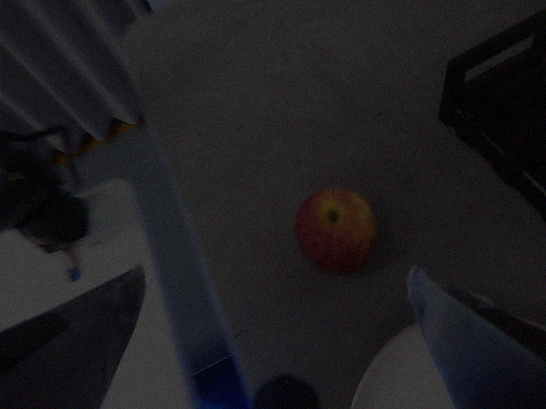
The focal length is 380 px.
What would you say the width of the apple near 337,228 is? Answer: 2.7 inches
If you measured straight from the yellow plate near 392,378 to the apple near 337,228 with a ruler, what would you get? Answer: 4.9 inches
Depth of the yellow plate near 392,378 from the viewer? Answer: 11.9 inches
